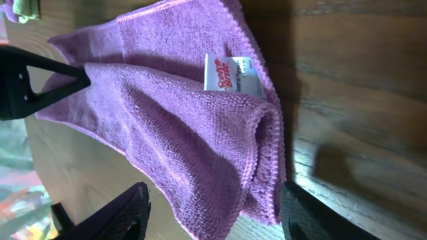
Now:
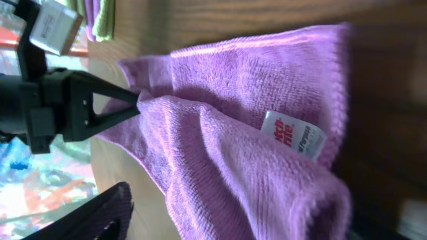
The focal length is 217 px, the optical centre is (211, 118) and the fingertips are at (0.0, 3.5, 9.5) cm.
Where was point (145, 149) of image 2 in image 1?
[95, 121]
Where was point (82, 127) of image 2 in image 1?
[21, 102]
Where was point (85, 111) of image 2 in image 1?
[22, 87]
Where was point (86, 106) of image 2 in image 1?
[23, 82]
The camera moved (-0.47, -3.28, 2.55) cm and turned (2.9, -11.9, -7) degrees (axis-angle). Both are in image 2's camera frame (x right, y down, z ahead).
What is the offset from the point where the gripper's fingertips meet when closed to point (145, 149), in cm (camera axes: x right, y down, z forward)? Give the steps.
In image 1: (95, 121)
Lens distortion: small
With the camera's turn undone = (95, 121) rotated by (-2.9, 11.9, 7) degrees = (148, 121)
Shift in y = 121 - 149 = -28 px
Pixels from centre = 121 - 118 = 3 px
Depth = (focal length * move down - pixels from centre * move ahead) / shift = (217 * (-3.28) - 3 * 2.55) / (-28) = (-711.76 - 7.65) / (-28) = -719.41 / (-28) = 25.7 cm
Right of the camera = (x - centre x) * depth / focal length = (145 - 211) * 25.7 / 217 = -7.8 cm
Down from the camera = (y - centre y) * depth / focal length = (149 - 118) * 25.7 / 217 = 3.7 cm
From the fingertips = (right, down, depth) - fingertips = (-7.8, 3.7, 25.7) - (0.0, 3.5, 9.5) = (-7.8, 0.2, 16.2) cm
Between the fingers? no
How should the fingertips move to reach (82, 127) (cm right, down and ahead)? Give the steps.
In image 1: (21, 102)
Lens distortion: small
With the camera's turn undone = (21, 102) rotated by (-2.9, 11.9, 7) degrees = (92, 97)
Shift in y = 97 - 127 = -30 px
Pixels from centre = 97 - 118 = -21 px
Depth = (focal length * move down - pixels from centre * move ahead) / shift = (217 * (-3.28) - (-21) * 2.55) / (-30) = (-711.76 - (-53.55)) / (-30) = -658.21 / (-30) = 21.9 cm
Right of the camera = (x - centre x) * depth / focal length = (82 - 211) * 21.9 / 217 = -13.0 cm
Down from the camera = (y - centre y) * depth / focal length = (127 - 118) * 21.9 / 217 = 0.9 cm
From the fingertips = (right, down, depth) - fingertips = (-13.0, 0.9, 21.9) - (0.0, 3.5, 9.5) = (-13.0, -2.6, 12.4) cm
Between the fingers? no
